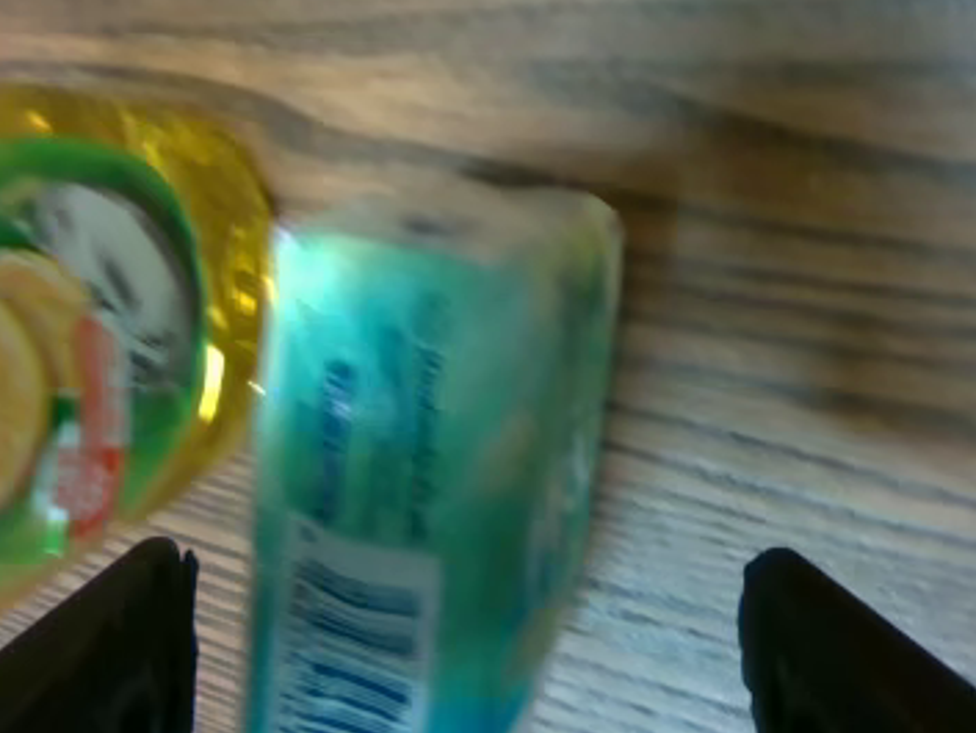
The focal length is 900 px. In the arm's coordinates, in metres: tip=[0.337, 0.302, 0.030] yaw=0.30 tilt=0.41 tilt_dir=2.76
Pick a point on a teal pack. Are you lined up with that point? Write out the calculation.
Teal pack: pixel (435, 363)
Going straight down, the gripper lands at: (490, 590)
Offset right in the picture ≈ -0.001 m
Offset up in the picture ≈ 0.028 m
Picture right, in the arm's axes = (cos(yaw), sin(yaw)) = (cos(0.30), sin(0.30)) = (0.955, 0.296)
Picture up, in the arm's axes = (-sin(yaw), cos(yaw)) = (-0.296, 0.955)
Move = offset right × picture right + offset up × picture up = -0.001 × (0.955, 0.296) + 0.028 × (-0.296, 0.955) = (-0.009, 0.026) m
New position = tip + move = (0.337, 0.302) + (-0.009, 0.026) = (0.328, 0.328) m
Length of the move = √((-0.009)² + 0.026²) = 0.028 m
Lined up (within 0.02 m)? 0.028 ≥ 0.02, so no
